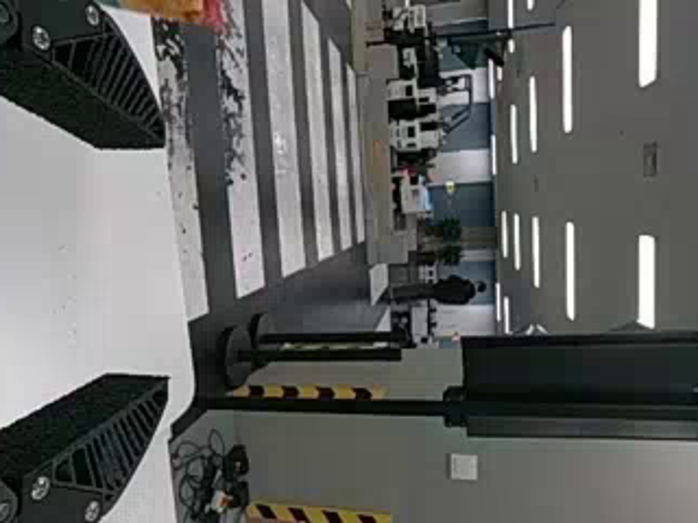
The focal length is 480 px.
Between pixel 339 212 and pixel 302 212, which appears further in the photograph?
pixel 339 212

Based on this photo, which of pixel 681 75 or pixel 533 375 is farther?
pixel 681 75

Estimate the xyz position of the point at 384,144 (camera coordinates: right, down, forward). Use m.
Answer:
(0.573, -1.894, 7.684)

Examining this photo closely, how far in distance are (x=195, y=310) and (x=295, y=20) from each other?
2716 mm

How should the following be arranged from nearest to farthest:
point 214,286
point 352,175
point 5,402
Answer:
point 5,402 → point 214,286 → point 352,175

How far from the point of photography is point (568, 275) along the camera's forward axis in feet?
20.858

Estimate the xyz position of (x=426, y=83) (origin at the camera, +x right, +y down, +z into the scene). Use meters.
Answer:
(1.586, -3.677, 9.784)

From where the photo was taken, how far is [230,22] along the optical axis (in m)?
2.612

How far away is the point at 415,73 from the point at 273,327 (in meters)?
7.309

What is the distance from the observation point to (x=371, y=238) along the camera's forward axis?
270.40 inches

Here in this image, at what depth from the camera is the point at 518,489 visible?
2245 mm

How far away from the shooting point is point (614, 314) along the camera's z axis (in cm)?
468.6

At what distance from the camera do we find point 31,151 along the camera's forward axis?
448 millimetres

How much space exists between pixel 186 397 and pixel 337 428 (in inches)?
72.65

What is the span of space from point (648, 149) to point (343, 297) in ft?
9.997

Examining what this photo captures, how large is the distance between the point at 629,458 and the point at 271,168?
2549 millimetres

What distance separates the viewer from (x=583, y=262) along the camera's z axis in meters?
5.655

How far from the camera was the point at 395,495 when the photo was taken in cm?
236.0

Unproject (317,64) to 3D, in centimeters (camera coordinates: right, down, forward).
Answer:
(-29.9, -184.4, 439.3)

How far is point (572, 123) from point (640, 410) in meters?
5.395

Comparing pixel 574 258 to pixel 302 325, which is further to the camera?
pixel 574 258

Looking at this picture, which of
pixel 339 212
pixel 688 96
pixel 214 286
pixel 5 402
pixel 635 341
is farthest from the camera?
pixel 339 212

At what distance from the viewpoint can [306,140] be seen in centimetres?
394.8
